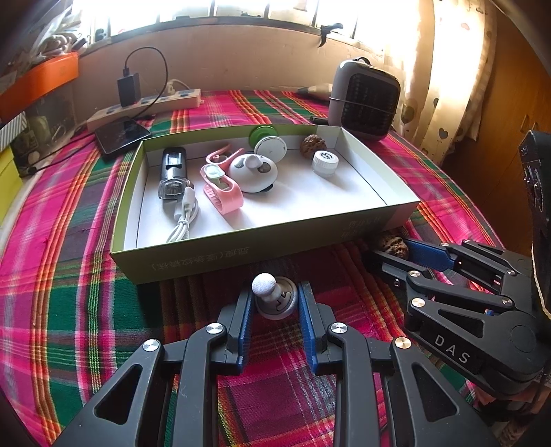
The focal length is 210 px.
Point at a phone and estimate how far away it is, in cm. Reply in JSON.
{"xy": [120, 134], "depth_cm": 23.2}
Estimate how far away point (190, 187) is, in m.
0.154
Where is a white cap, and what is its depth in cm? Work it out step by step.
Pixel: (324, 163)
Endpoints: (312, 158), (336, 168)
Apparent span = √((336 − 312)² + (168 − 158)²) = 26 px
Actual span ≈ 2.7 cm
Distance from the camera = focal length × actual span ÷ apparent span = 210 × 2.7 ÷ 26 = 21.8 cm
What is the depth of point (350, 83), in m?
0.239
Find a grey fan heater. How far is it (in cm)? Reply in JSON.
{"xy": [364, 98], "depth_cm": 25.5}
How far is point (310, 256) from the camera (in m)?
0.151
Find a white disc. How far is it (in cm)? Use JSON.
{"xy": [270, 147], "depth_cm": 20.0}
